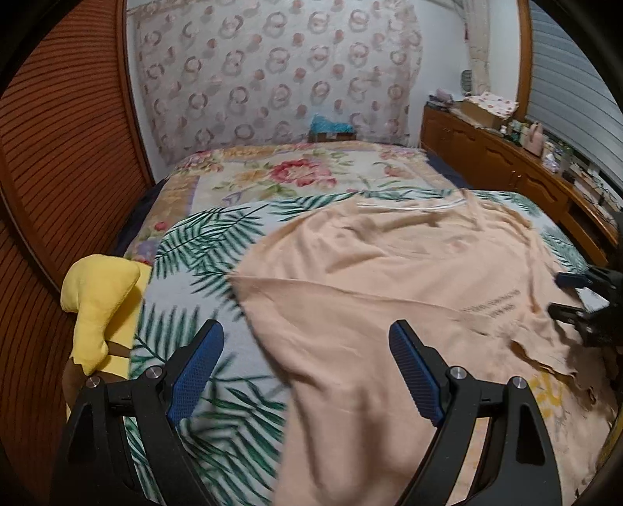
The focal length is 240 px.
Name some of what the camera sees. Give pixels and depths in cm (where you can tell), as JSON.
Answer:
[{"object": "wooden louvred door", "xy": [58, 155]}, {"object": "floral blanket", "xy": [296, 175], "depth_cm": 92.1}, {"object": "yellow plush toy", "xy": [97, 303]}, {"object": "wooden cabinet", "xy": [506, 167]}]

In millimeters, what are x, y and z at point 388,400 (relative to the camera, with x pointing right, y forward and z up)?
(51, 123, -83)

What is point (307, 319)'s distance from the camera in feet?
0.534

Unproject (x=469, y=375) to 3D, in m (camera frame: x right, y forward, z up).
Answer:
(0.057, 0.063, -0.039)

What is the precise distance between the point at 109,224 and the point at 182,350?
0.813 m

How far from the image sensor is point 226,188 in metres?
0.834

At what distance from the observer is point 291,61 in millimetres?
1284

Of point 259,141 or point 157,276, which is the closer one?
point 157,276

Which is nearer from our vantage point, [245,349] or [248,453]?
[248,453]

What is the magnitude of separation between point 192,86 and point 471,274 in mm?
1955

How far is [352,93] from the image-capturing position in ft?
4.932

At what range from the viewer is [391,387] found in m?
0.129

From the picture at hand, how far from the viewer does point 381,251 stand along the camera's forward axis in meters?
0.215

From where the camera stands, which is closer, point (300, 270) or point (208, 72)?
point (300, 270)

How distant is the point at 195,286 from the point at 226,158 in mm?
1018

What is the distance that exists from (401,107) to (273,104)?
1.042 metres

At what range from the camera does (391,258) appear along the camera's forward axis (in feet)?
0.686

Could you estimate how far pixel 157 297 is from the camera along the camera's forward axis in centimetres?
18.6
